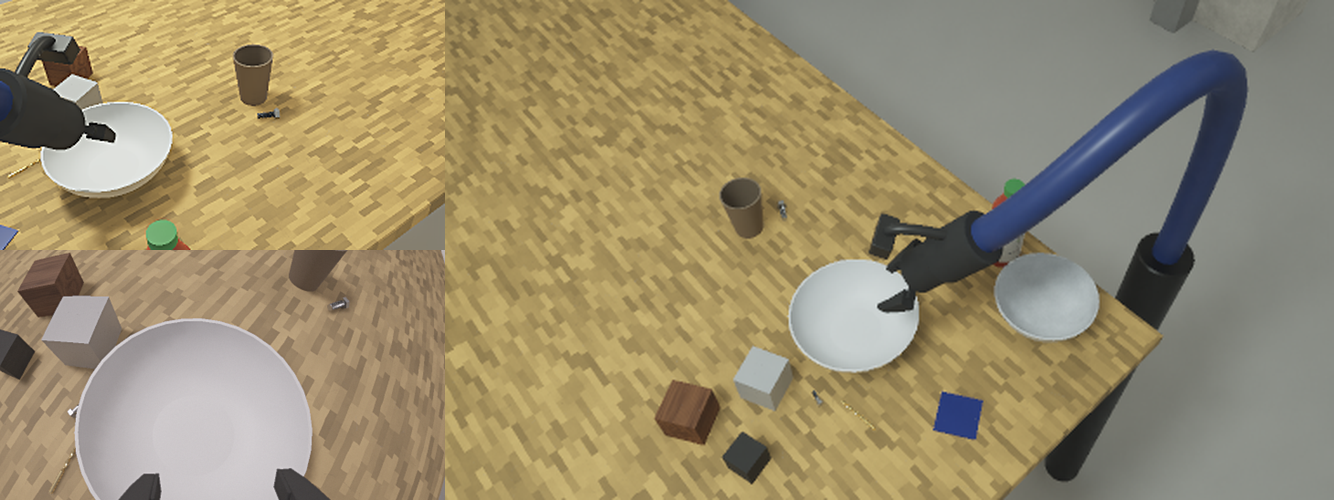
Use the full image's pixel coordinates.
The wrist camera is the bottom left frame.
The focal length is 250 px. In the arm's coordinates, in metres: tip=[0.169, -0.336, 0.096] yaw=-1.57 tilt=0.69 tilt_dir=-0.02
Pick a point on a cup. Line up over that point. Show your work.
Cup: at (312, 266)
Spot straight below the gripper: (207, 482)
Gap right in the image ≈ 0.140 m
Gap up in the image ≈ 0.241 m
Image right, in the arm's axes = (cos(yaw), sin(yaw)) = (cos(-1.57), sin(-1.57)) = (0.001, -1.000)
Image up, in the arm's axes = (-sin(yaw), cos(yaw)) = (1.000, 0.001)
Move = gap right × image right + gap up × image up = 0.140 × (0.001, -1.000) + 0.241 × (1.000, 0.001) = (0.241, -0.140) m
Target = tip + move = (0.169, -0.336) + (0.241, -0.140) = (0.410, -0.476) m
Length of the move = √(0.241² + (-0.140)²) = 0.279 m
Lined up before moving (within 0.02 m)? 0.279 ≥ 0.02, so no
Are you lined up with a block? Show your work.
Block: at (82, 330)
Spot straight below the gripper: (207, 482)
Gap right in the image ≈ -0.114 m
Gap up in the image ≈ 0.134 m
Image right, in the arm's axes = (cos(yaw), sin(yaw)) = (cos(-1.57), sin(-1.57)) = (0.001, -1.000)
Image up, in the arm's axes = (-sin(yaw), cos(yaw)) = (1.000, 0.001)
Move = gap right × image right + gap up × image up = -0.114 × (0.001, -1.000) + 0.134 × (1.000, 0.001) = (0.134, 0.114) m
Target = tip + move = (0.169, -0.336) + (0.134, 0.114) = (0.303, -0.222) m
Length of the move = √(0.134² + 0.114²) = 0.176 m
Lined up (within 0.02 m)? 0.176 ≥ 0.02, so no
